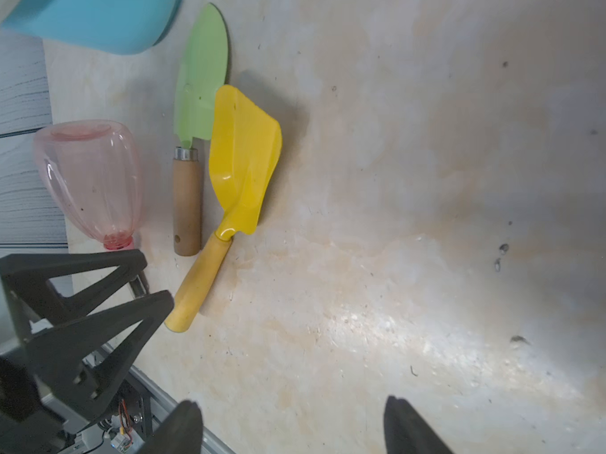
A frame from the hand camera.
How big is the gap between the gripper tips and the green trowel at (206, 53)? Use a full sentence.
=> The distance from the fingertips to the green trowel at (206, 53) is 232 millimeters.
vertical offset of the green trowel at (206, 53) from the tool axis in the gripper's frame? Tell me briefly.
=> You'd move 101 millimeters up.
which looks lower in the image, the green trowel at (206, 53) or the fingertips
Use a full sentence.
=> The fingertips are lower in the image.
